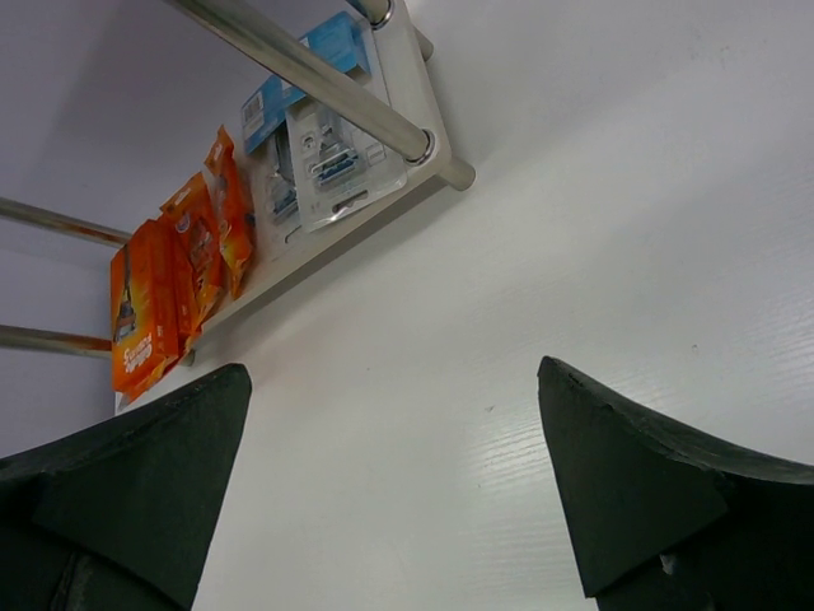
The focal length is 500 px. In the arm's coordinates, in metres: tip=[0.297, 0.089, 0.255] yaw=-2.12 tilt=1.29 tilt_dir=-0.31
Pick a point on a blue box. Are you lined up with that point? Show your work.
Blue box: pixel (335, 41)
Where the gripper would land if it went straight down: (636, 426)
Error right in the image ≈ -0.167 m
Error up in the image ≈ 0.333 m
Image right, in the arm's axes = (cos(yaw), sin(yaw)) = (cos(-2.12), sin(-2.12)) = (-0.522, -0.853)
Image up, in the arm's axes = (-sin(yaw), cos(yaw)) = (0.853, -0.522)
Move = error right × image right + error up × image up = -0.167 × (-0.522, -0.853) + 0.333 × (0.853, -0.522) = (0.371, -0.031) m
New position = tip + move = (0.297, 0.089) + (0.371, -0.031) = (0.668, 0.058) m
Length of the move = √(0.371² + (-0.031)²) = 0.372 m
Lined up (within 0.02 m)? 0.372 ≥ 0.02, so no
